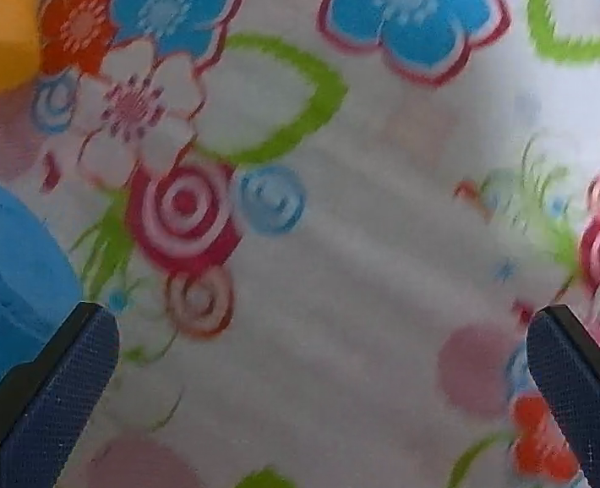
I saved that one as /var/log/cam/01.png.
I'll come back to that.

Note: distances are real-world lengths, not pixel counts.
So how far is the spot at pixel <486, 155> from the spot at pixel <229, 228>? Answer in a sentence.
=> Between the spot at pixel <486, 155> and the spot at pixel <229, 228>, the distance is 10 centimetres.
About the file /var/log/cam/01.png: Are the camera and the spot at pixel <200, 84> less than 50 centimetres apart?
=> Yep
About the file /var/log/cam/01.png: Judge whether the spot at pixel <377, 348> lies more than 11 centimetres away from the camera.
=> Yep
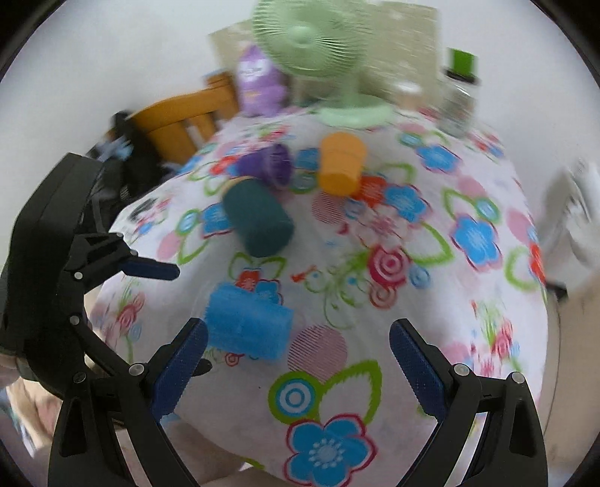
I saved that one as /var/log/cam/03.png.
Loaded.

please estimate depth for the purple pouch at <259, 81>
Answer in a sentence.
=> Relative to the camera, the purple pouch at <259, 81> sits at a depth of 44 centimetres.
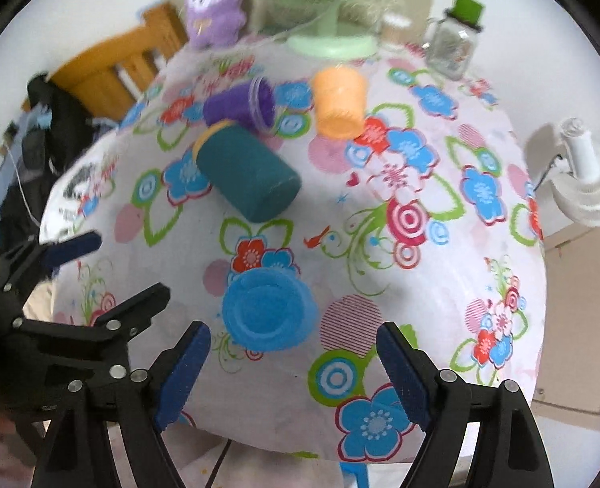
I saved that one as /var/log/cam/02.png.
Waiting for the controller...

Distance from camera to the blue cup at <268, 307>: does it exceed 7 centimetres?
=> Yep
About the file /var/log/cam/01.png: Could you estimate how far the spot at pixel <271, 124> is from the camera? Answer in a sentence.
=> The depth of the spot at pixel <271, 124> is 20 centimetres.
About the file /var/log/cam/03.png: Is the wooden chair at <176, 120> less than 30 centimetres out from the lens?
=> Nope
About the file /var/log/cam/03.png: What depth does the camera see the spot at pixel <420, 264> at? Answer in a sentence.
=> From the lens, the spot at pixel <420, 264> is about 23 centimetres away.
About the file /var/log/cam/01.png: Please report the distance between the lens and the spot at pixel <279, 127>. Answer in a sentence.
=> The estimated depth of the spot at pixel <279, 127> from the camera is 20 centimetres.
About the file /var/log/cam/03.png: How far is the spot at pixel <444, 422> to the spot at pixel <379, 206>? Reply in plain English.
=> Straight-line distance, the spot at pixel <444, 422> to the spot at pixel <379, 206>: 28 centimetres.
